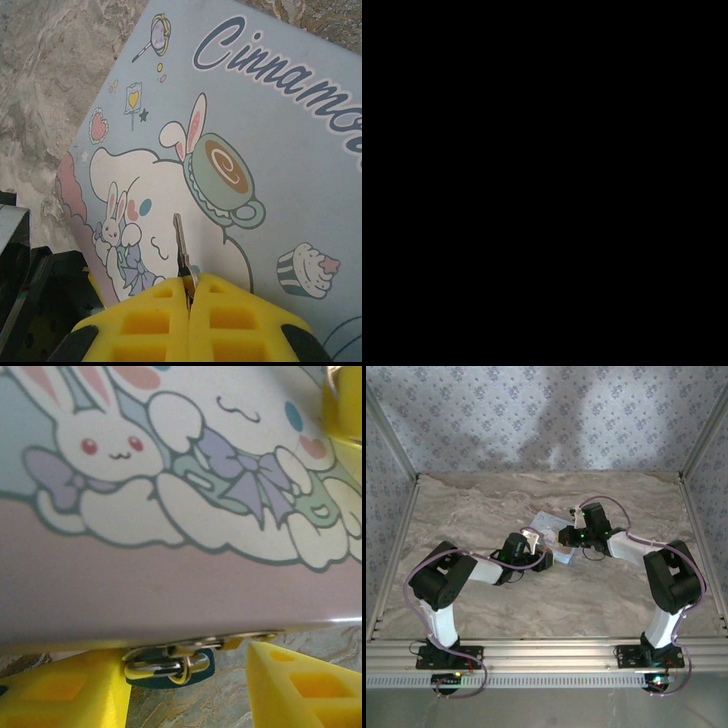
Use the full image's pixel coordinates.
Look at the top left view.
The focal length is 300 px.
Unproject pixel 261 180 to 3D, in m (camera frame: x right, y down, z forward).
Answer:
(0.025, 0.000, 0.090)

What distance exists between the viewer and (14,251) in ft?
0.371

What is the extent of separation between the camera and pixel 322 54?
0.283 feet

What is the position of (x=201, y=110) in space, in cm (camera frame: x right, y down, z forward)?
(0.8, -2.6, 11.0)

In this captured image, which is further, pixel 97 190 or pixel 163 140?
pixel 97 190

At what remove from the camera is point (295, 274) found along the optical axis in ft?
0.256

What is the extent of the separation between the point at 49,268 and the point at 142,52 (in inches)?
5.00

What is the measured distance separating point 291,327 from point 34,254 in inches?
6.39

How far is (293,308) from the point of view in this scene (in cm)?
7.9

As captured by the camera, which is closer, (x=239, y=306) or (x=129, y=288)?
(x=239, y=306)

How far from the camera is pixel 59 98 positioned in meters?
0.350

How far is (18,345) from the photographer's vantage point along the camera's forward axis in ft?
0.424

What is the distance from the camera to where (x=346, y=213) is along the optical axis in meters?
0.074

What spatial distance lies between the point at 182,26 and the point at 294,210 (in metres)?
0.091

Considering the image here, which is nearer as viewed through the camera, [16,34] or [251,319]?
[251,319]

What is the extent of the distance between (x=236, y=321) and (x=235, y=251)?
0.023 m

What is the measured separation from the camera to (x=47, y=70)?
38.6 centimetres
